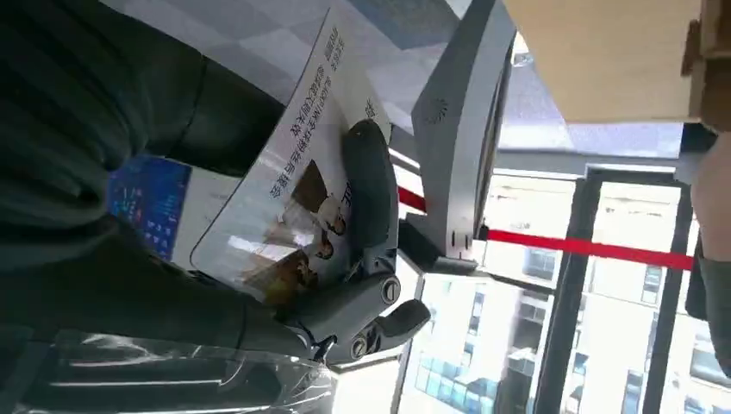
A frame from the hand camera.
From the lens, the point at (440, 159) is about 1204 mm away.
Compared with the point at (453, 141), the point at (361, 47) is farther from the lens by 921 mm.
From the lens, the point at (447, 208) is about 1173 mm away.
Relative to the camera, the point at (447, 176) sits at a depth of 1184 mm.
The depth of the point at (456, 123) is 1185 mm.
